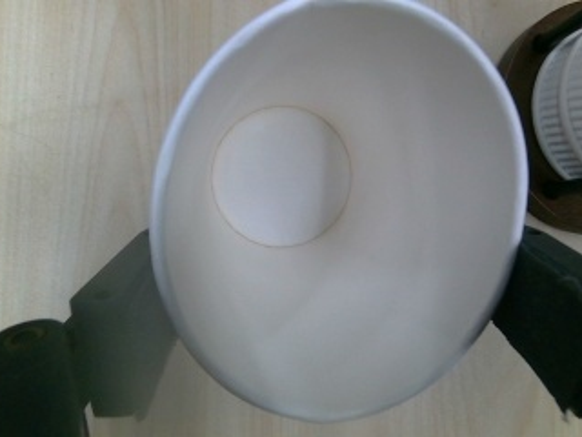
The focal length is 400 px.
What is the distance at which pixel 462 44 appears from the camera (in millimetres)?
75

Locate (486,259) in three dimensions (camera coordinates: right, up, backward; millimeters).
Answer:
(45, -9, -89)

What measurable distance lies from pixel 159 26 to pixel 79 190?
7.6 centimetres

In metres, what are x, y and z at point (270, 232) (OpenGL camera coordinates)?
(-0.009, -0.006, -0.167)

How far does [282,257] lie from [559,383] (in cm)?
10.4

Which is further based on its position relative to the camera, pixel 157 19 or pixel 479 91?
pixel 157 19

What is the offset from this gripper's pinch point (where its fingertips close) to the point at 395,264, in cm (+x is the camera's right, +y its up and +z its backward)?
(2.1, -0.8, -0.7)

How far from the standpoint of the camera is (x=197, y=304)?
80 millimetres

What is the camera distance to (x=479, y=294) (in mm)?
88

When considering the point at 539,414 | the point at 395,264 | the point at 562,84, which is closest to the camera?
the point at 395,264

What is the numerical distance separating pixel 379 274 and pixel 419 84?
0.191ft

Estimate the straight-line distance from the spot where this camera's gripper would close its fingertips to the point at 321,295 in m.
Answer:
0.022

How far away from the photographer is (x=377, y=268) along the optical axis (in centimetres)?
12.6

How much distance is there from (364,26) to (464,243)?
0.179 ft

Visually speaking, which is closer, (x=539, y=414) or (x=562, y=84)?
(x=562, y=84)

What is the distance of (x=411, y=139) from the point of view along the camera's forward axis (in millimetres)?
111

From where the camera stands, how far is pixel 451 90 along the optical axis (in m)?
0.086

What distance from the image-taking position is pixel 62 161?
164mm

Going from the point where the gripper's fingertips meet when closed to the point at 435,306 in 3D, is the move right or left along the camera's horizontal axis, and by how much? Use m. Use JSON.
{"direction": "right", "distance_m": 0.024}

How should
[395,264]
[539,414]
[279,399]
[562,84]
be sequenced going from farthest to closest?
1. [539,414]
2. [562,84]
3. [395,264]
4. [279,399]

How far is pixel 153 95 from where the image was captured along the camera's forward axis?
0.548 ft

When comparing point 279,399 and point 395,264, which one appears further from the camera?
point 395,264

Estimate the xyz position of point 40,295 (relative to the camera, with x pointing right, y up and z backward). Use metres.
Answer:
(-0.102, -0.032, -0.163)

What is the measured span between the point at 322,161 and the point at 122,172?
0.274 ft

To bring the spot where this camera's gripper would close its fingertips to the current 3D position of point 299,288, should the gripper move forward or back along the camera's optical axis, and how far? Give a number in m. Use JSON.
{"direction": "forward", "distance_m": 0.019}

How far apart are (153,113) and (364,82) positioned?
10.0 cm

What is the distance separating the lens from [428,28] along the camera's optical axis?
7.4 centimetres
